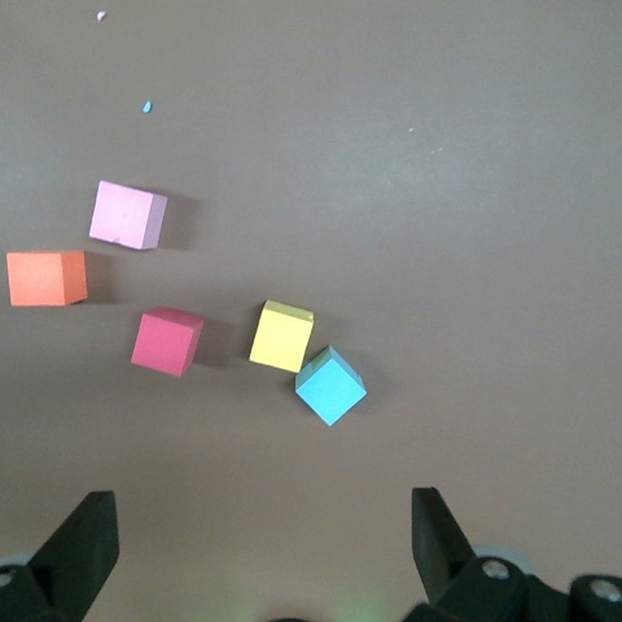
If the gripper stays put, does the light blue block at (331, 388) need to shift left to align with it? yes
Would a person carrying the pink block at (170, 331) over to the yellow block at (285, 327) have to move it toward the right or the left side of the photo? right
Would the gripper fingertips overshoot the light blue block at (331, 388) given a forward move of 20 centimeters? no
